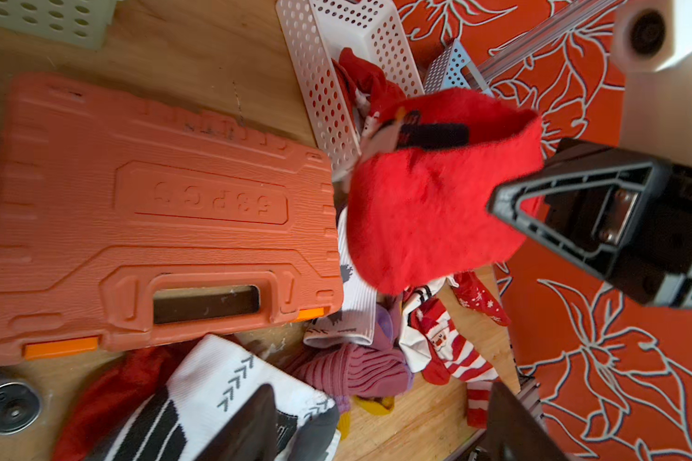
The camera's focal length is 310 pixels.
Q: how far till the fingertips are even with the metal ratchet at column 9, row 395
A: Around 7 centimetres to go.
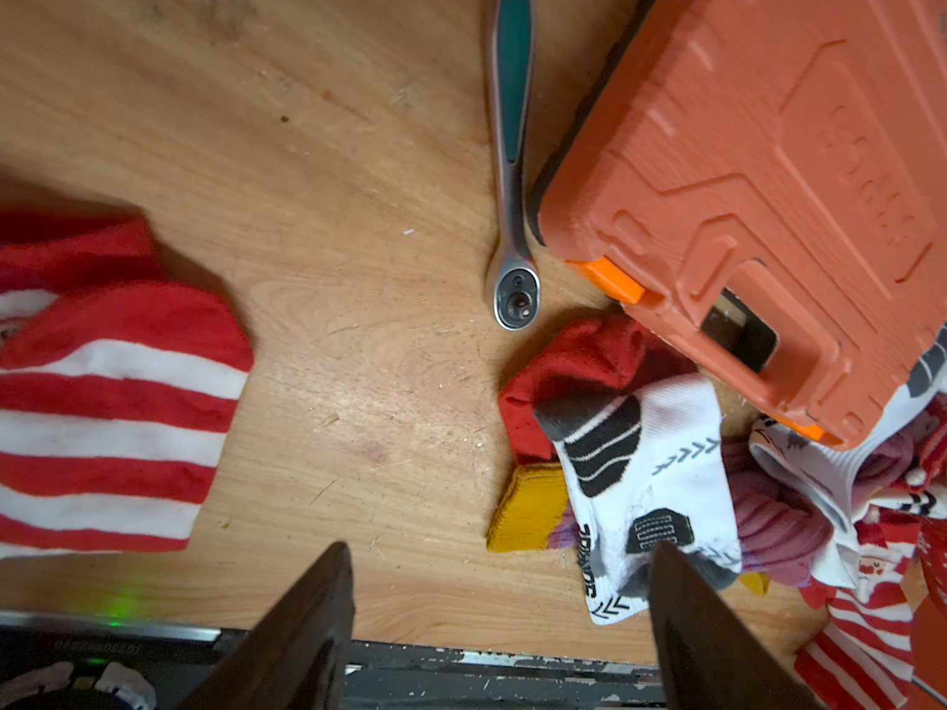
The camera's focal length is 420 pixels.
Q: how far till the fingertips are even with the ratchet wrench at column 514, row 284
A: Around 12 centimetres to go.
